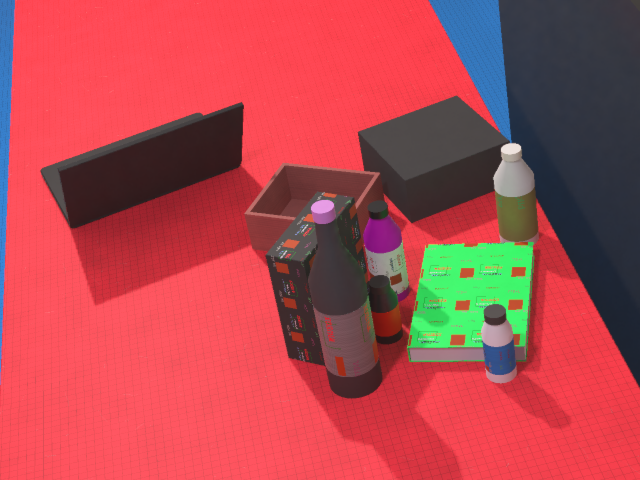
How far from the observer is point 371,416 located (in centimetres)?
190.0

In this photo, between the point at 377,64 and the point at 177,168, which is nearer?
the point at 177,168

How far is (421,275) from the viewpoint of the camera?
6.861 ft

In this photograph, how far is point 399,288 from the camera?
207.9cm

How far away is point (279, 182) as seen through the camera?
2309 millimetres

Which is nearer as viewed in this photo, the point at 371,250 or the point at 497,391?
the point at 497,391

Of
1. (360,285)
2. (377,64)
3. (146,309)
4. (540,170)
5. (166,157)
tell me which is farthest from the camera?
(540,170)

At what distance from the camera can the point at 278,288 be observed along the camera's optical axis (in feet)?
6.385

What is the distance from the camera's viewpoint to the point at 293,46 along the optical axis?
281.1cm

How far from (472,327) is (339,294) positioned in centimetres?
24.7

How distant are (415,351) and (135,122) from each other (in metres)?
0.932

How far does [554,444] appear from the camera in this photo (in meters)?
1.803

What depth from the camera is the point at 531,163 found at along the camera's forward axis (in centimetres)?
359.6

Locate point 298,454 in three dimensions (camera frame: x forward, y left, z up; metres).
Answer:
(1.864, 0.029, -0.287)

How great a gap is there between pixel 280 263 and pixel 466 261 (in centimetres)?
33.4

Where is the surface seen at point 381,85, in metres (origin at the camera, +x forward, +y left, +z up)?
(2.627, -0.116, 0.292)

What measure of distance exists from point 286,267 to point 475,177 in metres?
0.476
